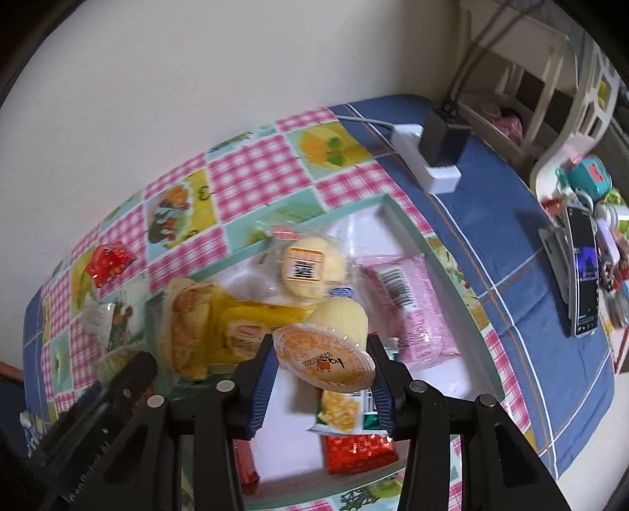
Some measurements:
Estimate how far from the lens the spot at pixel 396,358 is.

Around 16.5 centimeters.

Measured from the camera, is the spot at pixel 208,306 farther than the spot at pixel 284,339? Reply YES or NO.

YES

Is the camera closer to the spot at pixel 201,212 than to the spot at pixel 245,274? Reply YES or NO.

NO

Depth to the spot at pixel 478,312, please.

That's 20.2 centimeters.

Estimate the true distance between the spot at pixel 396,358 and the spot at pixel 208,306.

approx 16.0 centimeters

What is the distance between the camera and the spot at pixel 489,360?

Around 16.0 centimeters.

